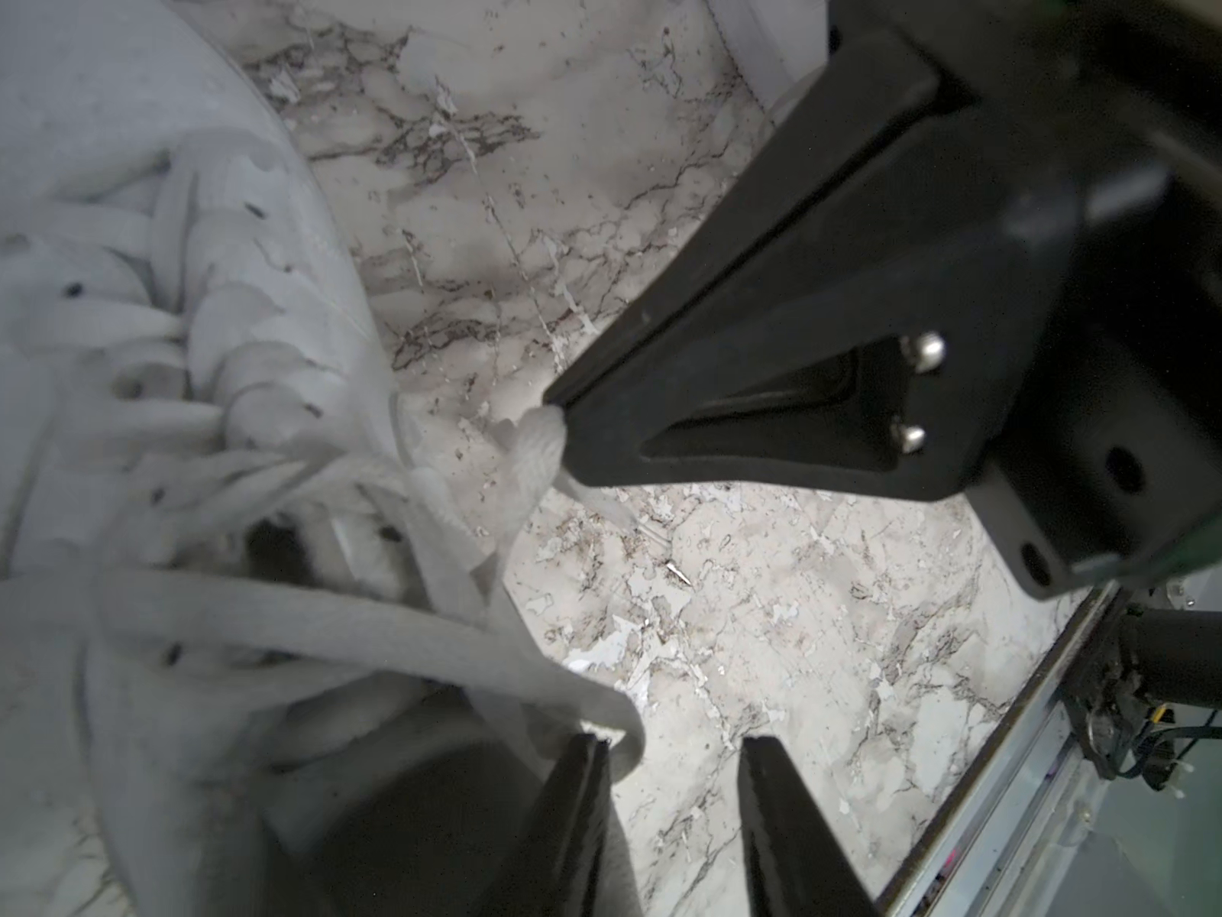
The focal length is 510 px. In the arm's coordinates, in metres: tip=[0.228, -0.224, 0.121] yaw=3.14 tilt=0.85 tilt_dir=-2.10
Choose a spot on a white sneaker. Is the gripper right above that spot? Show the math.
White sneaker: at (204, 507)
Going straight down, the gripper lands at: (635, 739)
Error right in the image ≈ -0.076 m
Error up in the image ≈ 0.040 m
Image right, in the arm's axes = (cos(yaw), sin(yaw)) = (cos(3.14), sin(3.14)) = (-1.000, 0.002)
Image up, in the arm's axes = (-sin(yaw), cos(yaw)) = (-0.002, -1.000)
Move = error right × image right + error up × image up = -0.076 × (-1.000, 0.002) + 0.040 × (-0.002, -1.000) = (0.076, -0.040) m
New position = tip + move = (0.228, -0.224) + (0.076, -0.040) = (0.304, -0.264) m
Length of the move = √(0.076² + (-0.040)²) = 0.086 m
Lined up (within 0.02 m)? 0.086 ≥ 0.02, so no
